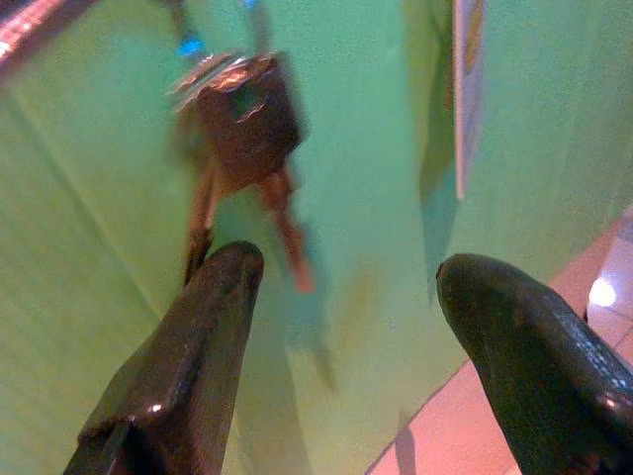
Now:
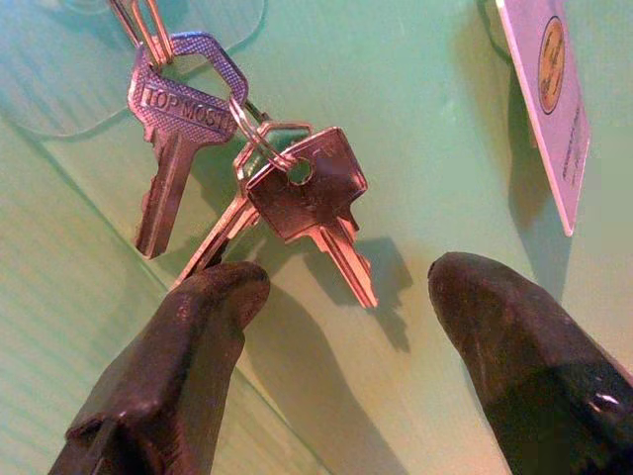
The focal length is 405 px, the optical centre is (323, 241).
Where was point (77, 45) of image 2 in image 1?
out of view
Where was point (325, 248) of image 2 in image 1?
moved
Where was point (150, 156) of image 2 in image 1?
moved
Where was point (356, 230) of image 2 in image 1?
moved
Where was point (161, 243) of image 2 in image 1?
moved
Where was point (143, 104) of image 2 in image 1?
moved
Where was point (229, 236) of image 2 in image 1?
moved
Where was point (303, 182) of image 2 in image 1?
moved
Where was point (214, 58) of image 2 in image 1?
out of view
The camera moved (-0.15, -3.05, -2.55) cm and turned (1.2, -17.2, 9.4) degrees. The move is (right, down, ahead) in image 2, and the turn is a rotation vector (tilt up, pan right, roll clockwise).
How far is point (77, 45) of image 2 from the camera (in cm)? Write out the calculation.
In image 1: out of view, so can't triangulate
Estimated depth ≈ 7.8 cm
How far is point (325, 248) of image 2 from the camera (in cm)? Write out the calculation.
In image 1: it moved, so can't triangulate
Estimated depth ≈ 10.6 cm
